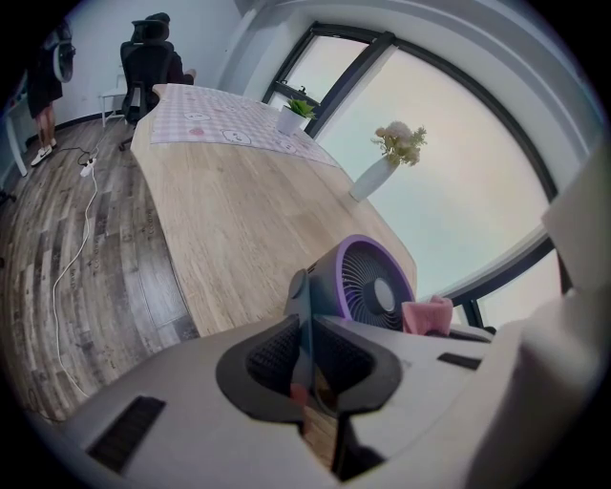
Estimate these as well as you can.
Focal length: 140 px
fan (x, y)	[368, 286]
